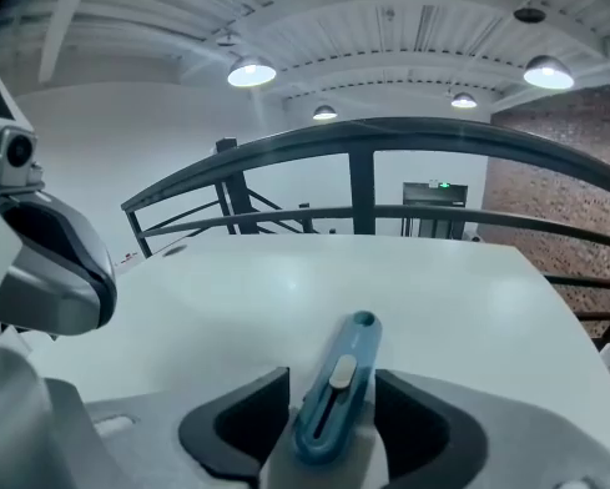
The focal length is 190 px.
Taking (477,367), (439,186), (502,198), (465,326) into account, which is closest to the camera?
(477,367)

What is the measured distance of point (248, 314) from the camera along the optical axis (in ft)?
0.584

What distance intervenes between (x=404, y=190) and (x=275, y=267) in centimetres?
615.6

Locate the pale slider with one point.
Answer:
(339, 376)

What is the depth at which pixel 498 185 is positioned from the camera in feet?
11.298

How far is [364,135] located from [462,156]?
6045 mm

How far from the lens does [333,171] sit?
5527 millimetres

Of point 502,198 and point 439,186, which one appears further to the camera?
point 439,186

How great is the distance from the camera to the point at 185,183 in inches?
28.45

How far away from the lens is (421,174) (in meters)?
4.813

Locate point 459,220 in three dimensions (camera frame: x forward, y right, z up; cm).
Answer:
(40.9, 40.6, 8.0)

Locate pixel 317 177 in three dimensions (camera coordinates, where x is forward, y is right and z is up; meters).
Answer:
(5.755, 0.350, 2.052)

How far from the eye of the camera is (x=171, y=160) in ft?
8.865

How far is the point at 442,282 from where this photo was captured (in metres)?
0.167

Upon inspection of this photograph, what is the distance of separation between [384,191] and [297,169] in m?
2.751

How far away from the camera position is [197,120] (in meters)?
2.986

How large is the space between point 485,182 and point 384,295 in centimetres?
680.9

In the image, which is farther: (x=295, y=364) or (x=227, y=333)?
(x=227, y=333)
